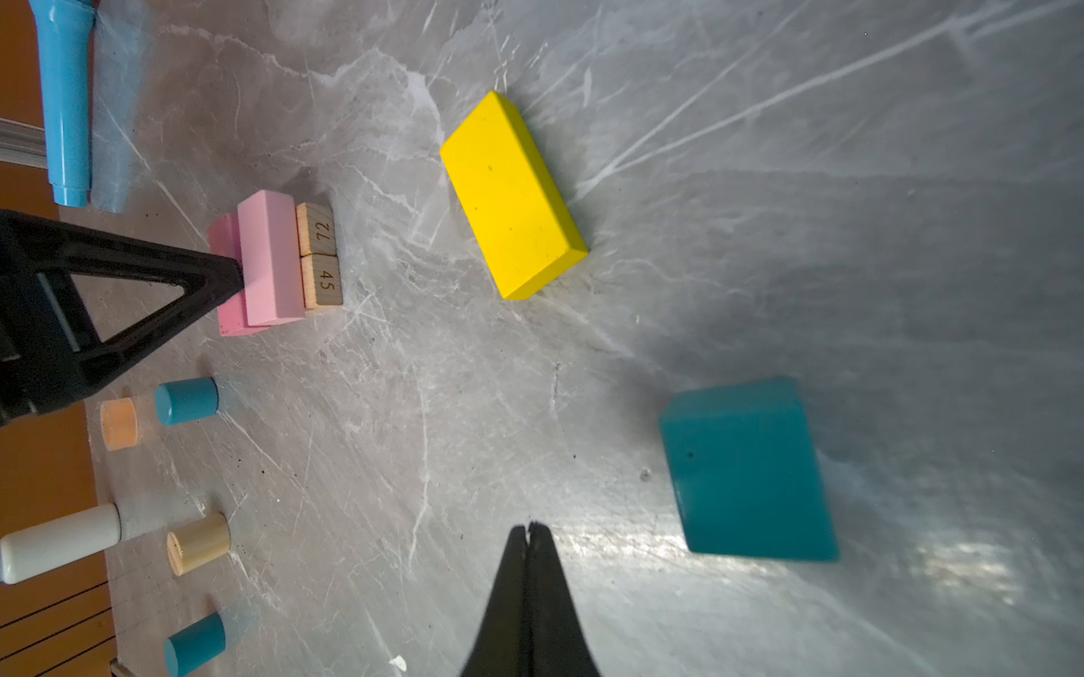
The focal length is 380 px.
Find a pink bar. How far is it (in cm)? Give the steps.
Pixel: (265, 212)
Endpoints: (264, 190), (276, 324)
Size in pixels = √((276 - 264)² + (324 - 190)²) = 135 px
Physical size ≈ 6.1 cm
Distance = focal length · physical size / size in pixels = 380 · 6.1 / 135 = 17.2 cm
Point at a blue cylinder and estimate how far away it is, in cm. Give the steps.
Pixel: (186, 400)
Endpoints: (183, 380), (190, 420)
Size in pixels = √((190 - 183)² + (420 - 380)²) = 41 px
Physical size ≈ 2.8 cm
Distance = focal length · physical size / size in pixels = 380 · 2.8 / 41 = 26.0 cm
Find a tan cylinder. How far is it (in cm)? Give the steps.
Pixel: (197, 544)
Endpoints: (190, 524), (207, 562)
Size in pixels = √((207 - 190)² + (562 - 524)²) = 42 px
Physical size ≈ 3.0 cm
Distance = focal length · physical size / size in pixels = 380 · 3.0 / 42 = 27.1 cm
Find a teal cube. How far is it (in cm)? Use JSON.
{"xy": [735, 433], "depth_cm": 8.2}
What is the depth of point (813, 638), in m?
0.101
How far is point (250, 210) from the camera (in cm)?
19.1
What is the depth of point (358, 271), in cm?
19.5
